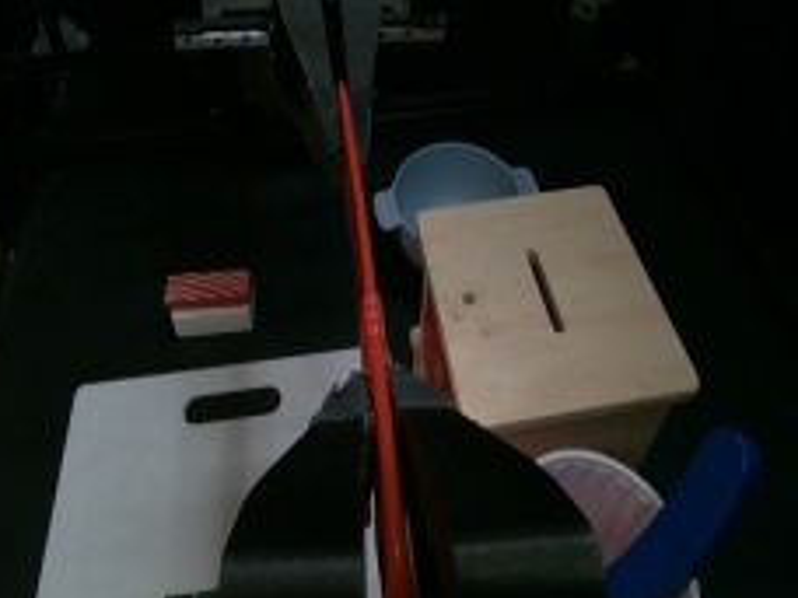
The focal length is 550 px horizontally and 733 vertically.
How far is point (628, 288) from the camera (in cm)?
34.8
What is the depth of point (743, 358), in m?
0.49
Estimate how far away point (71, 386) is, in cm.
47.9
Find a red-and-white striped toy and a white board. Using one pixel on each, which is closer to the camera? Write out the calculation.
Red-and-white striped toy: at (211, 299), depth ≈ 49.3 cm
White board: at (131, 515), depth ≈ 41.4 cm
Depths: 41.4 < 49.3
Closer to the camera: white board
